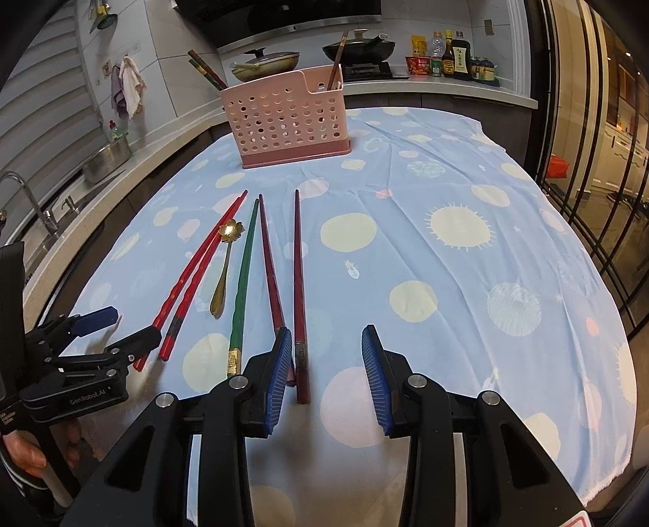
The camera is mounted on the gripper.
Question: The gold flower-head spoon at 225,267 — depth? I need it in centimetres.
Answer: 22.2 centimetres

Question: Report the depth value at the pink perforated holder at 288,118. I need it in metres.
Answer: 0.316 metres

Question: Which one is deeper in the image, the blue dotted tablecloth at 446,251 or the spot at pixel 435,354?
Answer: the blue dotted tablecloth at 446,251

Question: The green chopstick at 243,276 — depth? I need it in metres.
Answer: 0.207 metres

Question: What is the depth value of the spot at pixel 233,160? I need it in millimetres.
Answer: 429 millimetres

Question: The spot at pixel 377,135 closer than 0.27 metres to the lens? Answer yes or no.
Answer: no

